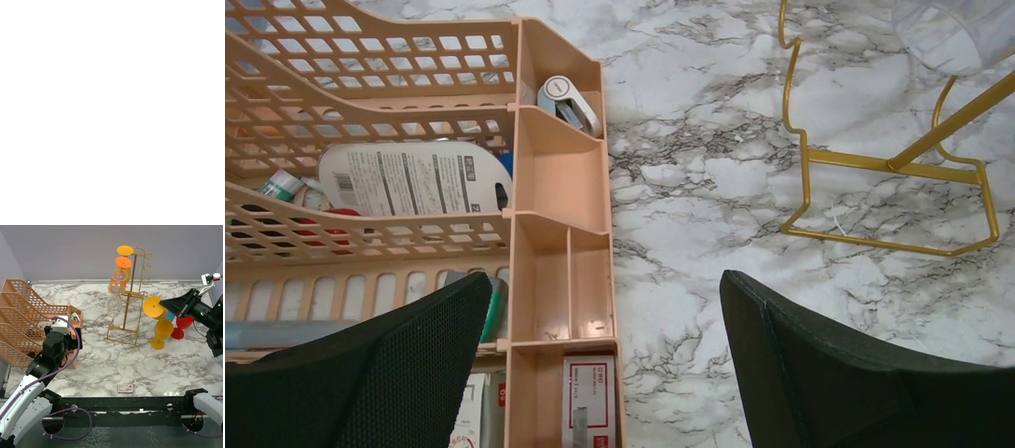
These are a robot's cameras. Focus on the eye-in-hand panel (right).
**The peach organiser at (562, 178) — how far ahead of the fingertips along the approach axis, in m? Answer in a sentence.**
Ignoring sideways offset, the peach organiser at (562, 178) is ahead of the fingertips along the approach axis by 0.162 m.

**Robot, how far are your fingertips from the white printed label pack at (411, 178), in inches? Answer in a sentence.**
Measured at the fingertips, my distance to the white printed label pack at (411, 178) is 8.8 in.

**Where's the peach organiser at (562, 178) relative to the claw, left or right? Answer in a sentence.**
Aligning the TCP with the peach organiser at (562, 178) requires a shift to the left.

